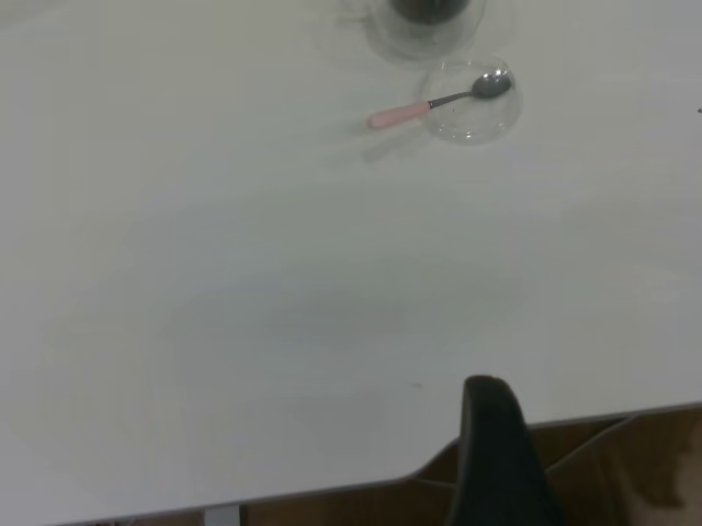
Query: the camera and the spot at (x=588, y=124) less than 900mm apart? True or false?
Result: true
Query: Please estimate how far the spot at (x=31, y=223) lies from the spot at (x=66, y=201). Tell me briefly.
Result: Approximately 32mm.
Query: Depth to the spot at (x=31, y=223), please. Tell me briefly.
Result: It's roughly 542mm from the lens.
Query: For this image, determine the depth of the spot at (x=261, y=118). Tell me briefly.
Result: 581mm, roughly.
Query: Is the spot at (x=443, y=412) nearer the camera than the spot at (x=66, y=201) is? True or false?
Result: true
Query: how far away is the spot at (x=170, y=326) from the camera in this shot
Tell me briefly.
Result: The depth is 501mm.
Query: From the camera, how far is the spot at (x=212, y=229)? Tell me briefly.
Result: Close to 535mm.
